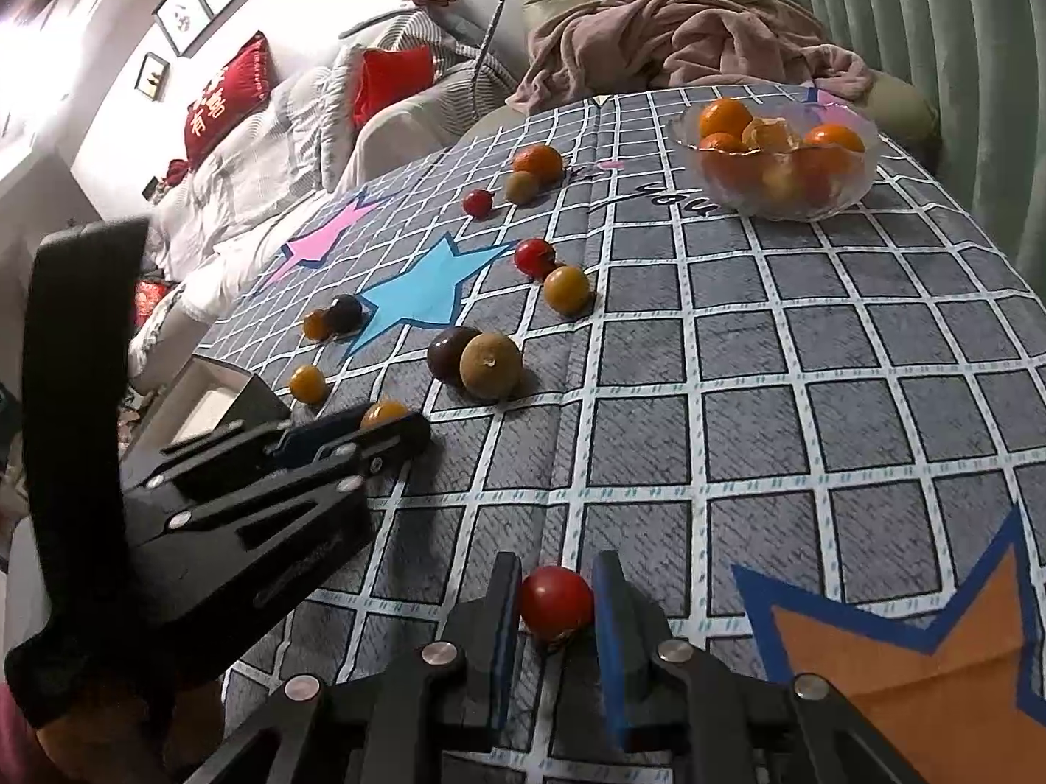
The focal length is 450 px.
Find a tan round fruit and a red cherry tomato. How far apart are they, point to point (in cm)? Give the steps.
Tan round fruit: at (489, 367), depth: about 17.2 cm
Red cherry tomato: at (554, 596), depth: about 10.7 cm
Difference across the image: about 7.3 cm
Depth difference = 17.2 - 10.7 = 6.5 cm
Distance = sqrt(difference across the image^2 + depth difference^2) = sqrt(7.3^2 + 6.5^2) = 9.8 cm
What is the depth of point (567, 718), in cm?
10.8
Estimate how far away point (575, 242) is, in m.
0.24
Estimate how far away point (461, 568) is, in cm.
14.7
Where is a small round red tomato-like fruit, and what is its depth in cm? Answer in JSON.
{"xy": [476, 204], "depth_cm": 30.3}
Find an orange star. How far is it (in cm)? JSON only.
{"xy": [894, 670], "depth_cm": 8.4}
